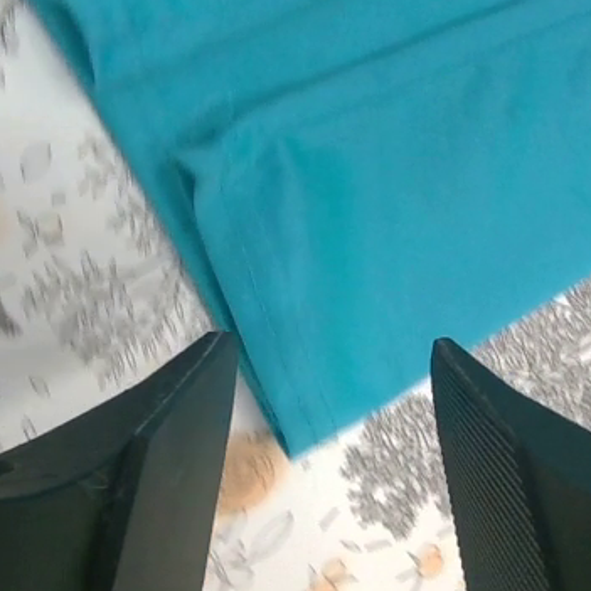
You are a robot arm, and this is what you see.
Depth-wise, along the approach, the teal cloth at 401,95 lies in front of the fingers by 102 mm.
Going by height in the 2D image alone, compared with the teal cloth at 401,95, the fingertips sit lower.
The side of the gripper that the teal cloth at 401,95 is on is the right.
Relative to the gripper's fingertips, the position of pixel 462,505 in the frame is lower.
